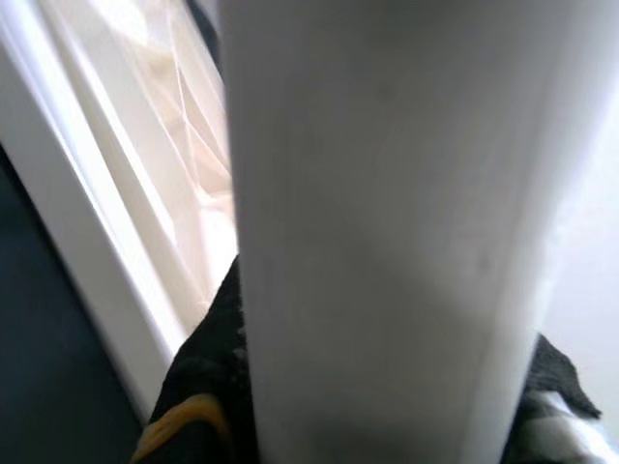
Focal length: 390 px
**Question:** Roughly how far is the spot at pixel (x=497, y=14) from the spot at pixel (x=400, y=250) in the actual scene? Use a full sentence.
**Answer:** From the spot at pixel (x=497, y=14) to the spot at pixel (x=400, y=250) it is 4.0 cm.

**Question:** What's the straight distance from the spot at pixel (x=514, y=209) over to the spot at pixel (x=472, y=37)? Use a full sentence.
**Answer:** The straight-line distance between the spot at pixel (x=514, y=209) and the spot at pixel (x=472, y=37) is 2.7 cm.

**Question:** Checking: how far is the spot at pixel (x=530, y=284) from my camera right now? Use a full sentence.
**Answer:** From the viewpoint of this photo, the spot at pixel (x=530, y=284) is 6.0 cm away.

